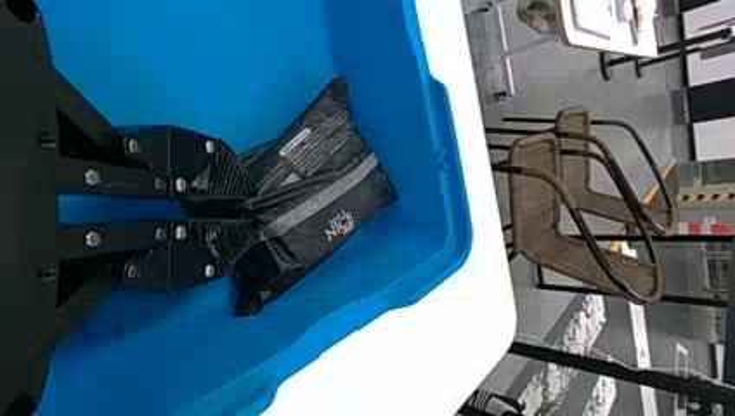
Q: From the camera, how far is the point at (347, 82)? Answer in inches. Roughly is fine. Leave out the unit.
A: 11
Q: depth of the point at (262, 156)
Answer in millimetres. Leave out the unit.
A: 202
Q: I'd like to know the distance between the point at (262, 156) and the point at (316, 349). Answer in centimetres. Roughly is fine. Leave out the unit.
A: 10
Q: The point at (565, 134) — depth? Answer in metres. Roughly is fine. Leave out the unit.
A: 1.42
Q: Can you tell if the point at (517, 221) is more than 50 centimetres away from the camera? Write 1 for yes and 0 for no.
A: 1
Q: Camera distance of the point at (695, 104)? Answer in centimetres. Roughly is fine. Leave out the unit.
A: 685
